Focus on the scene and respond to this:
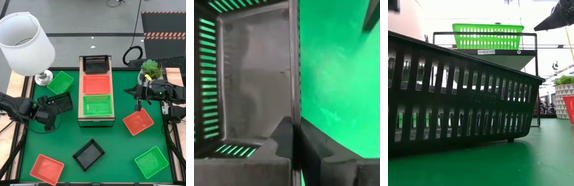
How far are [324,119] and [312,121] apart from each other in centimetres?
1.7

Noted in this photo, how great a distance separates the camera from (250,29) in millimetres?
168

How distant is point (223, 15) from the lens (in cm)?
17.7

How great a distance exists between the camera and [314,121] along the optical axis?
9.42 inches

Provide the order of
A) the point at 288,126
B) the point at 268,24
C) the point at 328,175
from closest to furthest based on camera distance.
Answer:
the point at 328,175, the point at 288,126, the point at 268,24

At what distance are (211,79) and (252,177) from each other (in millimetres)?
155

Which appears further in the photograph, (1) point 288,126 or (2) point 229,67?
(2) point 229,67

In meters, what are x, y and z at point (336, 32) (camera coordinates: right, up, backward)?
(0.071, 0.086, -0.243)

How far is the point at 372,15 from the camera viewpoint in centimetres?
19.7

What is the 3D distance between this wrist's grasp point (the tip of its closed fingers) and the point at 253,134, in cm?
7.4

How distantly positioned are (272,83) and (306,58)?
4.10 inches

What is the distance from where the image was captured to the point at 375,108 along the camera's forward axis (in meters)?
0.226

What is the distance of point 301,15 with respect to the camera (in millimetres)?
255

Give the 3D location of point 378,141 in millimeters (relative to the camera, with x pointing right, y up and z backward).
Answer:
(120, -63, -222)

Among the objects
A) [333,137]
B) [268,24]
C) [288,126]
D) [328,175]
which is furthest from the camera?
[333,137]

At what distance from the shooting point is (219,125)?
6.83 inches

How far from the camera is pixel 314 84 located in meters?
0.243

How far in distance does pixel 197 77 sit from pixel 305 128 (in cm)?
12.3

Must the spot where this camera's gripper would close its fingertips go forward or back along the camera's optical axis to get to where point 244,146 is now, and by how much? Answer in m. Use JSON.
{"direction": "forward", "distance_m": 0.056}

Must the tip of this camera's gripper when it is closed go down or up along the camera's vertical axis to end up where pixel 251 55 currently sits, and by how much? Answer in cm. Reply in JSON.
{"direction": "up", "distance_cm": 5.8}

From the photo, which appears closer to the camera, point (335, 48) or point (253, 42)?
point (253, 42)

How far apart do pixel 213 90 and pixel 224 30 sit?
6.5cm

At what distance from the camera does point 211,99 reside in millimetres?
168

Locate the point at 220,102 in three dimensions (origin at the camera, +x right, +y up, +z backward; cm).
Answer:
(-7.1, -1.0, -17.6)

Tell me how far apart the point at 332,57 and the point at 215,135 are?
7.19 inches

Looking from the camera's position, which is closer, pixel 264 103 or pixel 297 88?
pixel 297 88

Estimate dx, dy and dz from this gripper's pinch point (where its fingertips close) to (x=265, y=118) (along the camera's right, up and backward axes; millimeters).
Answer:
(-27, -5, -55)
